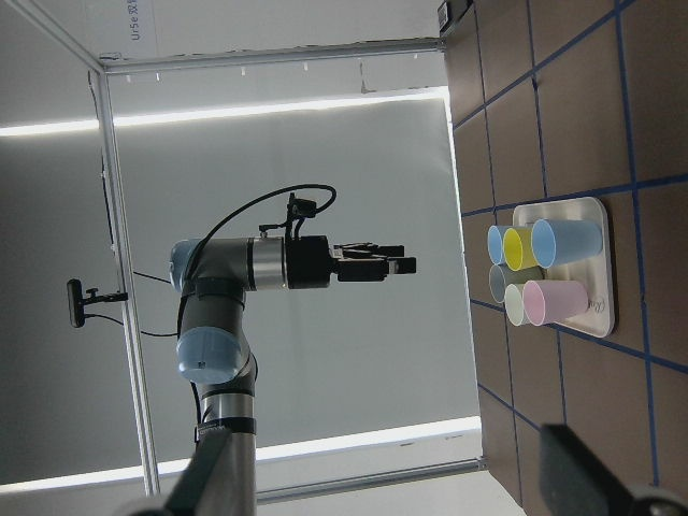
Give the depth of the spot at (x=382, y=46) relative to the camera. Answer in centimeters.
136.9 centimeters

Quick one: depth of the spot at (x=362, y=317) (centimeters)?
257.7 centimeters

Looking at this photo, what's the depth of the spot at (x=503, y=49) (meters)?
1.019 meters

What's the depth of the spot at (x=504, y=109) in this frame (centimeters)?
104.2 centimeters

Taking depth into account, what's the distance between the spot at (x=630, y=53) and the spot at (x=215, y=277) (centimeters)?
61.1 centimeters

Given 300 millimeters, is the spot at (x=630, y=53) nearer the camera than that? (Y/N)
N

